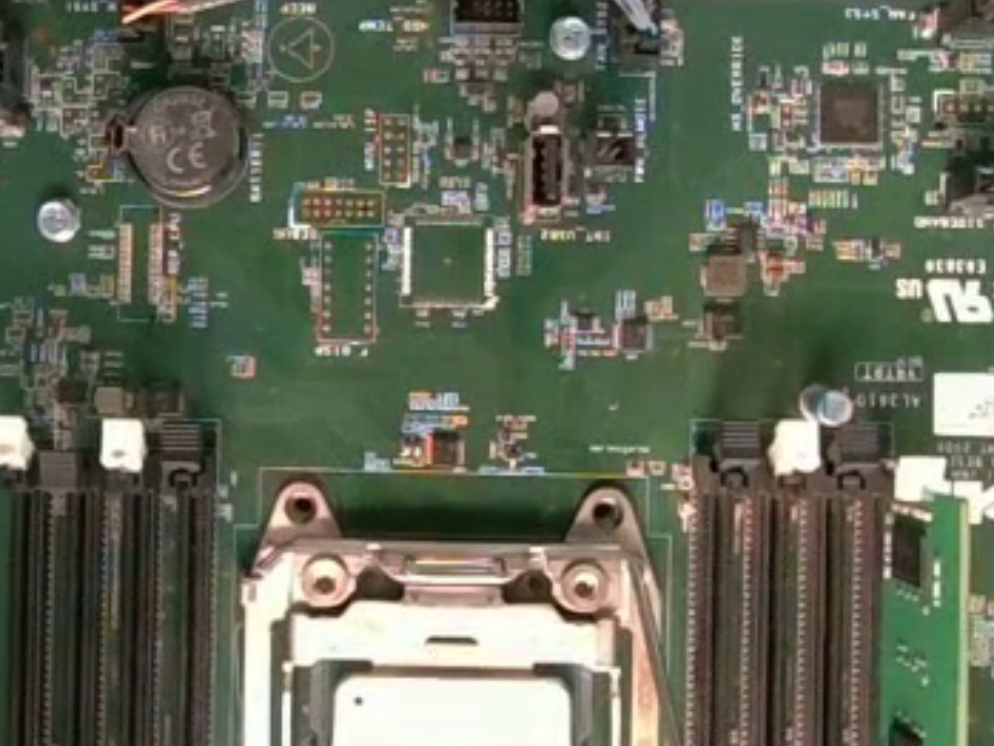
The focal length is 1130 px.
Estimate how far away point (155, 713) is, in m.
0.205
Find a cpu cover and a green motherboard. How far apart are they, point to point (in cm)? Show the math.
Cpu cover: at (451, 596), depth ≈ 20.0 cm
Green motherboard: at (622, 291), depth ≈ 20.8 cm
Offset across the image ≈ 6.3 cm
Depth offset = 20.8 - 20.0 = 0.8 cm
Distance = √(offset across the image² + depth offset²) = √(6.3² + 0.8²) = 6.4 cm
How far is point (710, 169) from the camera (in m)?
0.208
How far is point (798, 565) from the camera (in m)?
0.201
